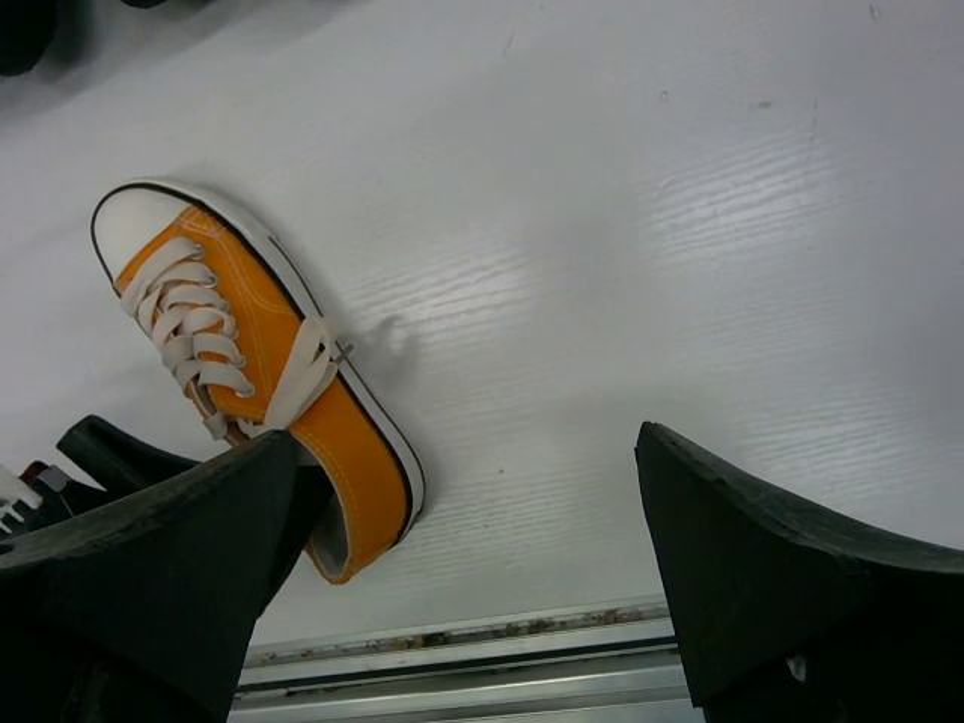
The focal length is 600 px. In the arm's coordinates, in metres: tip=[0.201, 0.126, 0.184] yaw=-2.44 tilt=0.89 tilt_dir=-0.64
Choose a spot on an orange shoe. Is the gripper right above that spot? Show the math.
Orange shoe: at (205, 279)
Where the gripper would land: (563, 397)
Offset right in the image ~ -0.169 m
Offset up in the image ~ 0.062 m
Image right, in the arm's axes = (cos(yaw), sin(yaw)) = (cos(-2.44), sin(-2.44)) = (-0.764, -0.645)
Image up, in the arm's axes = (-sin(yaw), cos(yaw)) = (0.645, -0.764)
Move = offset right * image right + offset up * image up = -0.169 * (-0.764, -0.645) + 0.062 * (0.645, -0.764) = (0.169, 0.062) m
Target = tip + move = (0.201, 0.126) + (0.169, 0.062) = (0.370, 0.188) m
Length of the move = sqrt(0.169**2 + 0.062**2) = 0.180 m
Lined up (within 0.02 m)? 0.180 >= 0.02, so no
